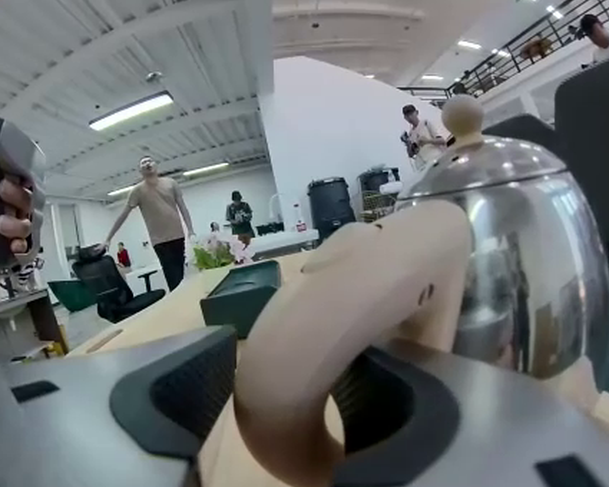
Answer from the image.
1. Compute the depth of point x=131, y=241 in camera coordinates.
~499 cm.
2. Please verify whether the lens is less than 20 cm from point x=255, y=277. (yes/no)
No.
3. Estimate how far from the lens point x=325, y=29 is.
~432 cm.
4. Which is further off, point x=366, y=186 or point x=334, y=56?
Point x=334, y=56.
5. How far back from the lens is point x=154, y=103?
~181 cm.
